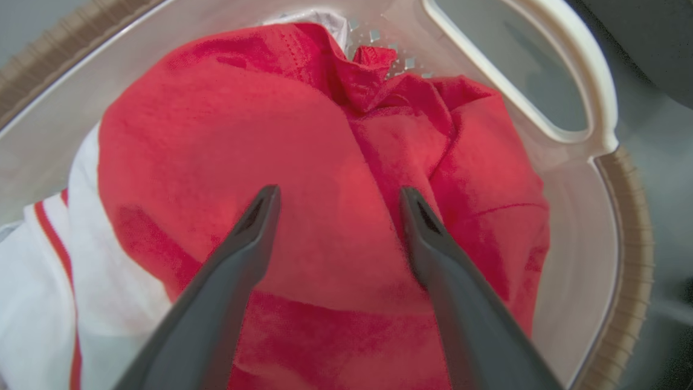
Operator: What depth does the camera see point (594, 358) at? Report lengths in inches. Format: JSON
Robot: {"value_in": 5.0}
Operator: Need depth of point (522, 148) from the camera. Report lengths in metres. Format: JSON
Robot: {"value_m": 0.137}
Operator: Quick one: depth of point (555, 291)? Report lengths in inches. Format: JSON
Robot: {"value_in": 6.2}
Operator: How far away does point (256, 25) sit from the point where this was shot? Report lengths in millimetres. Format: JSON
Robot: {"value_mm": 135}
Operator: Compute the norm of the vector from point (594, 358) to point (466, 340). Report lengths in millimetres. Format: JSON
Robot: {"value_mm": 106}
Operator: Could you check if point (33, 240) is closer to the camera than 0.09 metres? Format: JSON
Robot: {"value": false}
